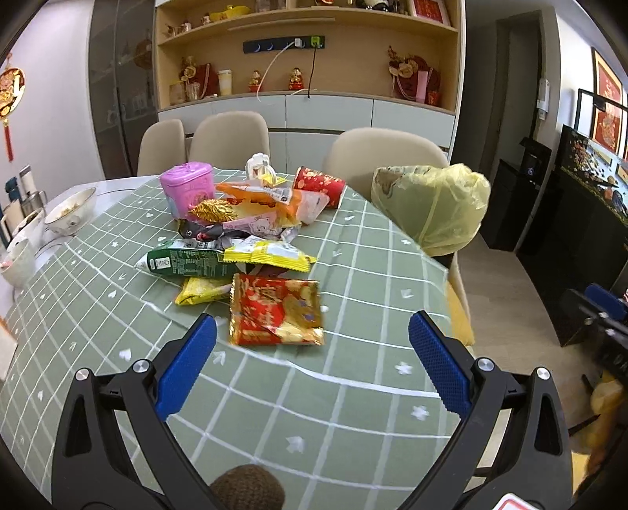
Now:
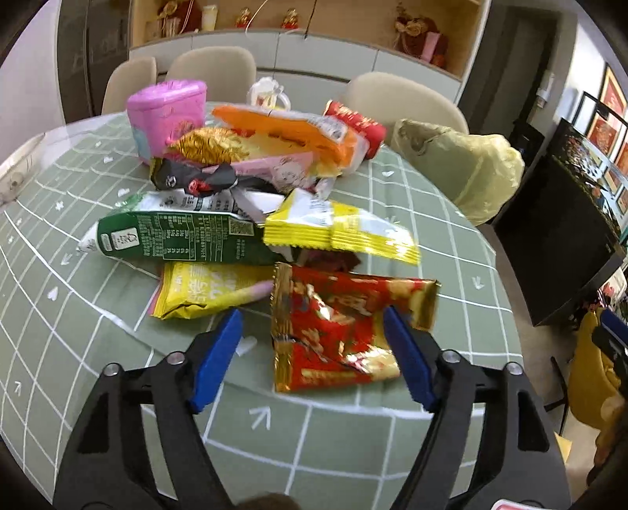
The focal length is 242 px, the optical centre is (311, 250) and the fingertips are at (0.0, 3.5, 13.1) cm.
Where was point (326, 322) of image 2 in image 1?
[254, 303]
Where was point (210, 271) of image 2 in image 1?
[208, 282]
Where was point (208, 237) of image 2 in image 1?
[207, 263]
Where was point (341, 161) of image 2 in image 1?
[291, 215]
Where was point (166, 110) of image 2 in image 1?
[187, 187]
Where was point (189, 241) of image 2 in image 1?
[197, 265]
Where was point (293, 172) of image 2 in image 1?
[263, 225]
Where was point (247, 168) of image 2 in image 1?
[235, 225]
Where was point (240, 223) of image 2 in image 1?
[222, 255]
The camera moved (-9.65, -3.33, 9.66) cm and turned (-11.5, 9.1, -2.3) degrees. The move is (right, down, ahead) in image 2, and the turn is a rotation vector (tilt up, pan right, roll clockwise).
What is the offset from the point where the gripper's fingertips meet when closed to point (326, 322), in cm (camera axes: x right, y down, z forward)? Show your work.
Same point in image 1: (254, 303)
Lens distortion: small
With the camera's turn undone = (254, 303) rotated by (11.5, -9.1, 2.3) degrees = (212, 252)
Disparity in x = 212 - 326 = -114 px
Pixels from centre = 212 - 311 = -99 px
Depth = (focal length * move right - pixels from centre * move ahead) / disparity = (242 * (-9.65) - (-99) * 9.66) / (-114) = (-2335.3 - (-956.34)) / (-114) = -1378.96 / (-114) = 12.1 cm
Right of the camera = (x - centre x) * depth / focal length = (326 - 311) * 12.1 / 242 = 0.8 cm
Down from the camera = (y - centre y) * depth / focal length = (322 - 250) * 12.1 / 242 = 3.6 cm
Offset = (right, down, depth) - fingertips = (0.8, 3.6, 12.1) - (0.0, 3.5, 13.1) = (0.8, 0.1, -1.0) cm
Between the fingers? yes
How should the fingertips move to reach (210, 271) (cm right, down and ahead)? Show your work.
Same point in image 1: (208, 282)
Lens distortion: too large to triangulate
Depth ~ 14.7 cm
Right of the camera ~ -6.6 cm
Down from the camera ~ 1.4 cm
Offset = (right, down, depth) - fingertips = (-6.6, 1.4, 14.7) - (0.0, 3.5, 13.1) = (-6.6, -2.1, 1.6) cm
Between the fingers? no
